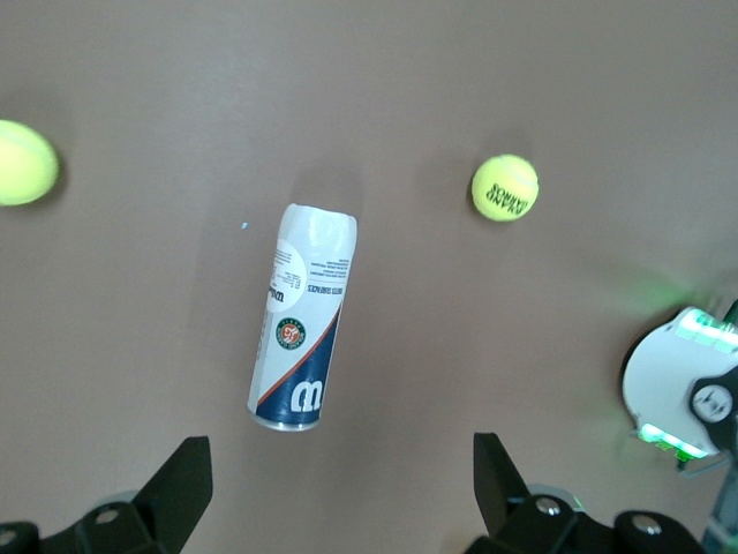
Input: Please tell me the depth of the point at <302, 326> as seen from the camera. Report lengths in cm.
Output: 41.3 centimeters
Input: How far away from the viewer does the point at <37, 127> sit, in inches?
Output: 15.7 inches
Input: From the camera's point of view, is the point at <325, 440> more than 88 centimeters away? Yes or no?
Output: no
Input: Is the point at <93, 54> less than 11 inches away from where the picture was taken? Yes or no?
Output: no
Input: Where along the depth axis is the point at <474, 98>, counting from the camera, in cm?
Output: 48.6 centimeters
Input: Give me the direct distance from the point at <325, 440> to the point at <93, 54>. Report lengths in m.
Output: 0.452 meters
